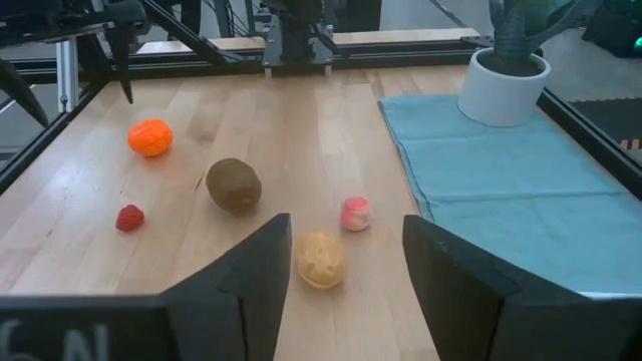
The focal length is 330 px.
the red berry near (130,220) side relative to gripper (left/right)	left
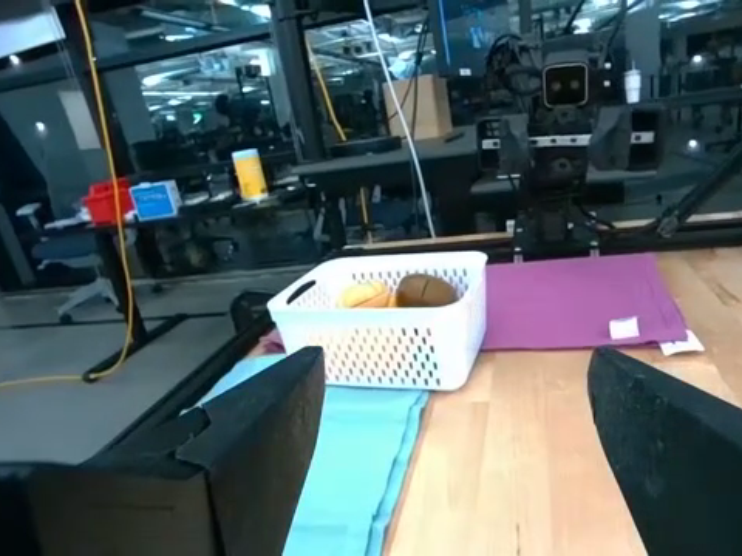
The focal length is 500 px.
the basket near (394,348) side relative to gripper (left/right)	left
